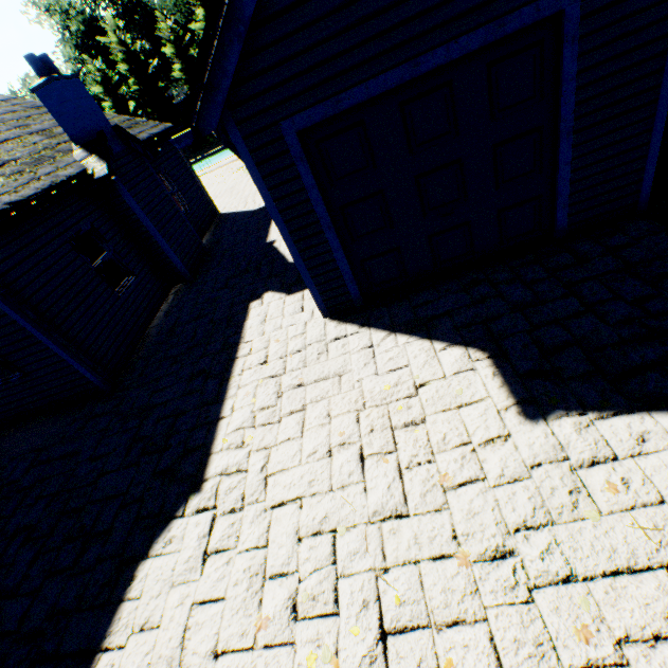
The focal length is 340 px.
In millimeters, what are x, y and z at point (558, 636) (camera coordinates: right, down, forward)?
(1543, 2080, 2329)

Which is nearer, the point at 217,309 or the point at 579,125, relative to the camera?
the point at 579,125

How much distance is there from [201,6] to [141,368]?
45301 mm

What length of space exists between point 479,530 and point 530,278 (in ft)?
11.8

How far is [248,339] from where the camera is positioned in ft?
21.5

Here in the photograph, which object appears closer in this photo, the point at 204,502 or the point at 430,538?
the point at 430,538

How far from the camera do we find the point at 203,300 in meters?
8.69

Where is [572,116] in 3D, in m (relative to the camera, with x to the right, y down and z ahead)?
(3.01, -2.75, 4.27)

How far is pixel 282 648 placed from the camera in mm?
2849

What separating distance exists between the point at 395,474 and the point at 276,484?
4.67ft

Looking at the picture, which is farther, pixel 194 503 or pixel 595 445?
pixel 194 503

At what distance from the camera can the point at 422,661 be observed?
97.9 inches

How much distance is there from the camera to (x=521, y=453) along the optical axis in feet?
10.7

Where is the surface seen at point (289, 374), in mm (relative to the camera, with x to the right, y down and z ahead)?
(-701, 634, 5358)

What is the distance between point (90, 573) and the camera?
4058mm

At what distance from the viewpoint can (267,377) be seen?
18.1 feet

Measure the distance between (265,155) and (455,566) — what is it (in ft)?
16.2

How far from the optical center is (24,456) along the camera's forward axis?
254 inches

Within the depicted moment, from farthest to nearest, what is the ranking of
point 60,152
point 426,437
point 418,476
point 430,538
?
1. point 60,152
2. point 426,437
3. point 418,476
4. point 430,538

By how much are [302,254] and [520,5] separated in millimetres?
3766

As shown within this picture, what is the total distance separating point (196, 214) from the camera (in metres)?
13.0

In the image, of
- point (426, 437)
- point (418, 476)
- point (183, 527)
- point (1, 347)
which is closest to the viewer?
point (418, 476)

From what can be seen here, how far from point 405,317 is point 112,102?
168 feet
